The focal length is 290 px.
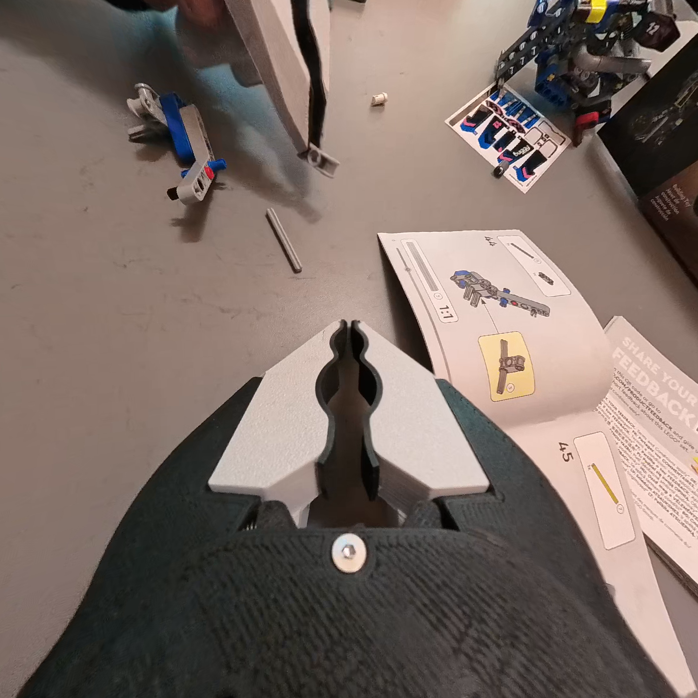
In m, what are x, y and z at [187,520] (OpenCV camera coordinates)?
(-0.032, 0.034, 0.058)

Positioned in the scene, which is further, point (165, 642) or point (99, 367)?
point (99, 367)

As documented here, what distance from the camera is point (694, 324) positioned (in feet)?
0.695

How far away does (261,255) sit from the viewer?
15.7 centimetres

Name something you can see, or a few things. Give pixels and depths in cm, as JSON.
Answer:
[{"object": "small white pin", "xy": [378, 99], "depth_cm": 20.1}, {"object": "grey axle", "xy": [284, 240], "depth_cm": 15.8}, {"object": "partly built blue model", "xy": [589, 56], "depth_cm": 20.4}, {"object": "leaflet", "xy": [672, 434], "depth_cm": 17.5}, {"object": "open instruction booklet", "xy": [491, 321], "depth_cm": 15.0}, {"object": "dark box", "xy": [665, 151], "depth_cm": 21.0}]

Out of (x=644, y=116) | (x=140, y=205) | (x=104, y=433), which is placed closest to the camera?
(x=104, y=433)

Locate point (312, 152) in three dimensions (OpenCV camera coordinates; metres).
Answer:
(-0.018, -0.098, 0.146)

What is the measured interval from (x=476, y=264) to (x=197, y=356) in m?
0.159

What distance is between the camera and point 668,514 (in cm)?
16.0

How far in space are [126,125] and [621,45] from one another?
33.7 centimetres

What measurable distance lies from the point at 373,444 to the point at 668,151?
30.8 centimetres

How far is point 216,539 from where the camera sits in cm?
5.4

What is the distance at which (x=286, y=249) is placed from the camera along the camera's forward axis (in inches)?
6.21

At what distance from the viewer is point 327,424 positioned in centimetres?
7.8

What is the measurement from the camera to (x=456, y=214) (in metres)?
0.193

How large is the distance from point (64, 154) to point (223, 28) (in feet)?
0.331

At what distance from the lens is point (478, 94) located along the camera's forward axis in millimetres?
231

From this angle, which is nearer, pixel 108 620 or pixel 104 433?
pixel 108 620
